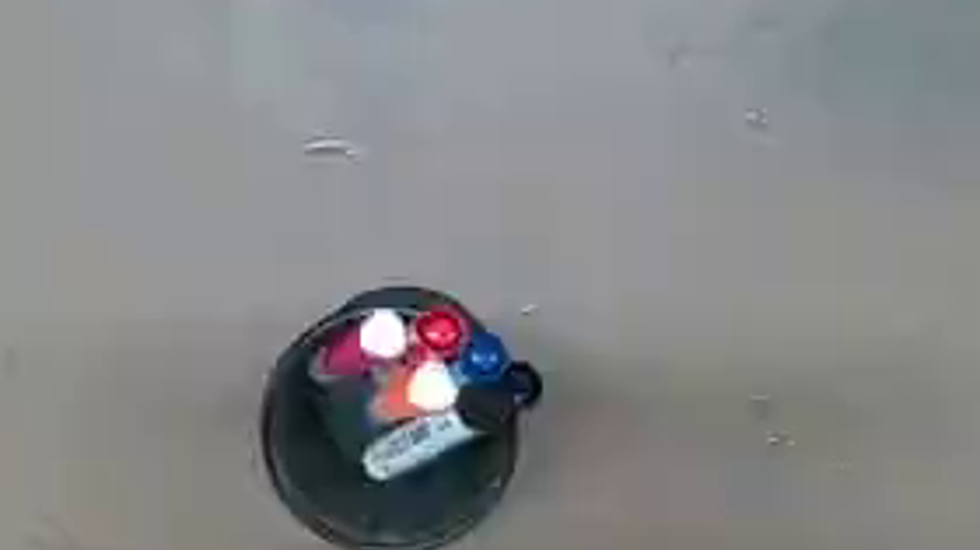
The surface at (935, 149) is 0.000m above the tabletop.
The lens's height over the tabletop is 0.557m.
